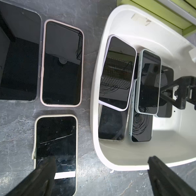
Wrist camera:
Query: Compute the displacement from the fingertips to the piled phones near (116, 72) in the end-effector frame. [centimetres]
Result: right by 3.3 centimeters, then up by 2.9 centimeters, then forward by 17.1 centimeters
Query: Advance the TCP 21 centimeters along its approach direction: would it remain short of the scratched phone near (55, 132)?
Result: no
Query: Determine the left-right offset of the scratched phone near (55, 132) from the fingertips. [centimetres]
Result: left by 8.5 centimeters
